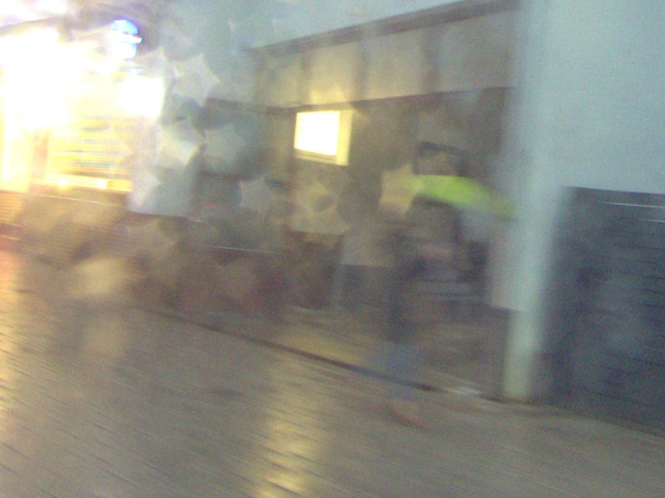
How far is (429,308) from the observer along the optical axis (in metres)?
4.66

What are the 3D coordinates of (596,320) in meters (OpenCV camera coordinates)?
(2.23, 0.58, 5.42)

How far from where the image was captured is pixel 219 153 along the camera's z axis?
8666 mm

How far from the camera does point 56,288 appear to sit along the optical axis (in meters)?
9.14

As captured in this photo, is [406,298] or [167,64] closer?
[406,298]

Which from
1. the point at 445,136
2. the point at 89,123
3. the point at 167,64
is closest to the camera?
the point at 167,64

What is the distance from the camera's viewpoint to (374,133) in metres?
11.0

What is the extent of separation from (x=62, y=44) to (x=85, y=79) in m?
0.68

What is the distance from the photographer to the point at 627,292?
522cm

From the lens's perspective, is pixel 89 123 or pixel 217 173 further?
pixel 89 123

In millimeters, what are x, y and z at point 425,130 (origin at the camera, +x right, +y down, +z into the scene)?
(1647, -2022, 11614)

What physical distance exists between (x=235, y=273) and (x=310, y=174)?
95.6 inches

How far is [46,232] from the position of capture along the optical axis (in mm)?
10747

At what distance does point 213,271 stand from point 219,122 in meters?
1.84

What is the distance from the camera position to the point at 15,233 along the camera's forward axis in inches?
471

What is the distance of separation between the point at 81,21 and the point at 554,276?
8.07 meters

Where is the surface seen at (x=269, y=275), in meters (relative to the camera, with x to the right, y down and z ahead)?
(-0.78, 0.33, 8.59)

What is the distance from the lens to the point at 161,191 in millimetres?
8913

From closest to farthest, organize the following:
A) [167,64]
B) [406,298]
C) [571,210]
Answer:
1. [406,298]
2. [571,210]
3. [167,64]

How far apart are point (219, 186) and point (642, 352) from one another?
5354mm

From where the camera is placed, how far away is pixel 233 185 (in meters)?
8.54

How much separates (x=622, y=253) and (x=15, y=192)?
10597 mm
